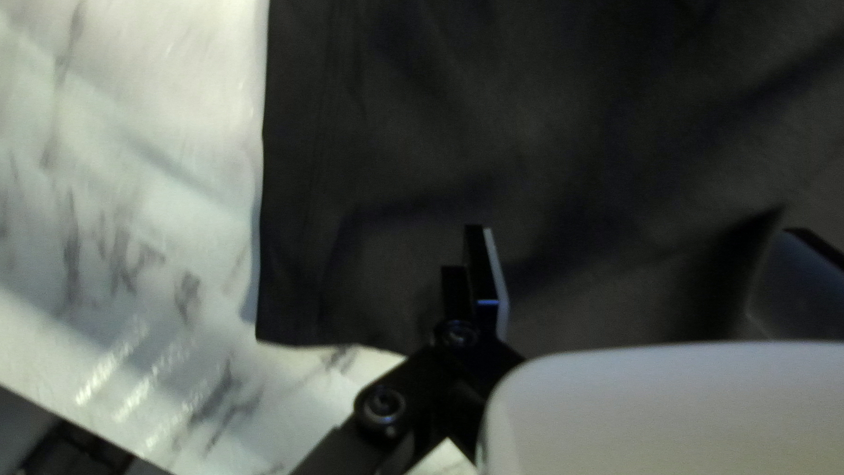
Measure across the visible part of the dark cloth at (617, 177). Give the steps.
Actual size ≈ 19.7 cm
Endpoints: (263, 177), (812, 177)
Size in the image = 812 − 263 = 549 px
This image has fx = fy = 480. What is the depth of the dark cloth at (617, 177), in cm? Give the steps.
Depth = focal length × actual size / size in the image = 480 × 19.7 / 549 = 17.2 cm
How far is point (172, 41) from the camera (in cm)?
16.2
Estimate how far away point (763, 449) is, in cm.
6.2
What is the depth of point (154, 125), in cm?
17.8
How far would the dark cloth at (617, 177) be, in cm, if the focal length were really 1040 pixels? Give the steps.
Depth = focal length × actual size / size in the image = 1040 × 19.7 / 549 = 37.3 cm
